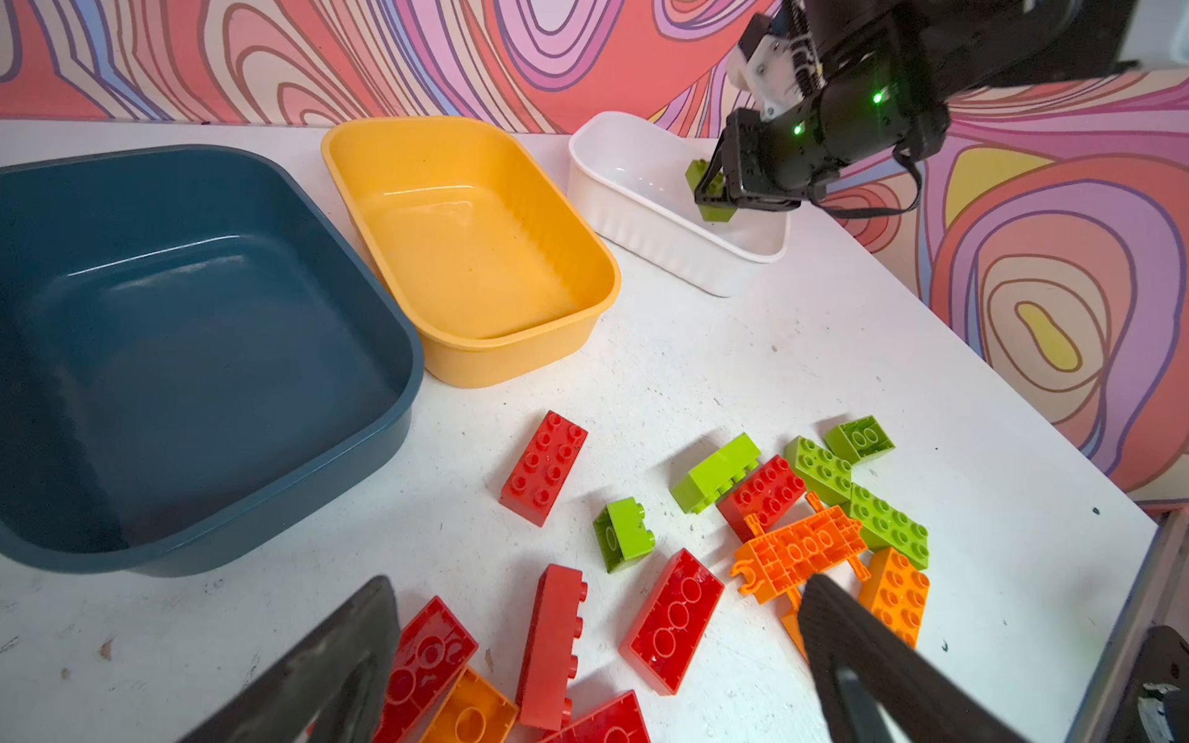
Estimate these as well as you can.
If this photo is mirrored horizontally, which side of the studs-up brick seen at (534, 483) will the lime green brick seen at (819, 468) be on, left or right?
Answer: left
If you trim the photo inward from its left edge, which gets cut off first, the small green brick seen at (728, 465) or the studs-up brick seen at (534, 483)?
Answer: the studs-up brick
